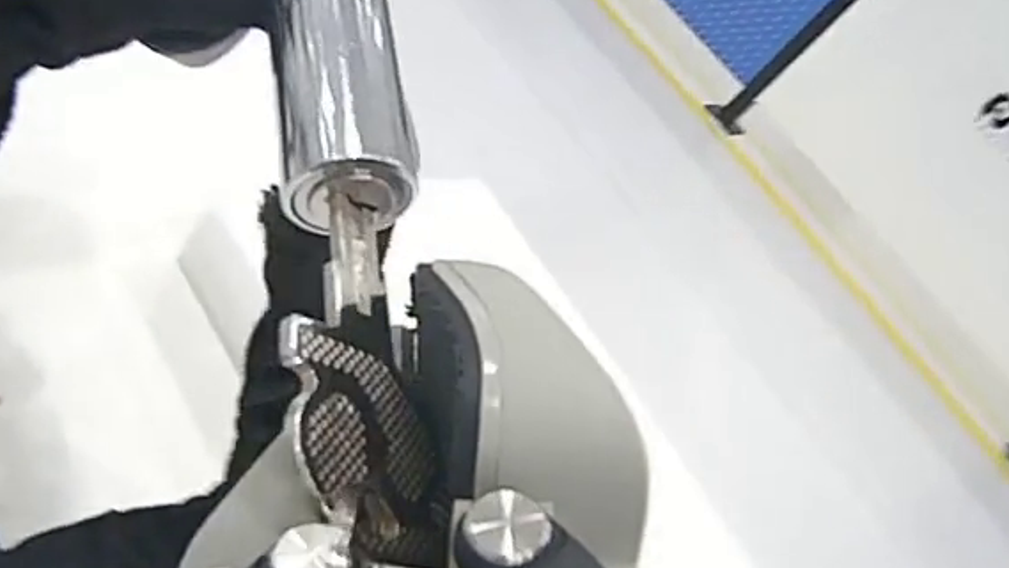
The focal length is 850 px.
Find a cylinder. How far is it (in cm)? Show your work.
Location: (348, 132)
Opposite edges: (276, 65), (396, 59)
Size in the image = √((396 - 276)² + (65 - 59)²) = 120 px
Physical size ≈ 1.8 cm
Distance from the camera = focal length · physical size / size in the image = 850 · 1.8 / 120 = 12.8 cm
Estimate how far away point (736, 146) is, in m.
3.024
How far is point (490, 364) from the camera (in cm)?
10.6
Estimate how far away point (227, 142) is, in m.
0.495
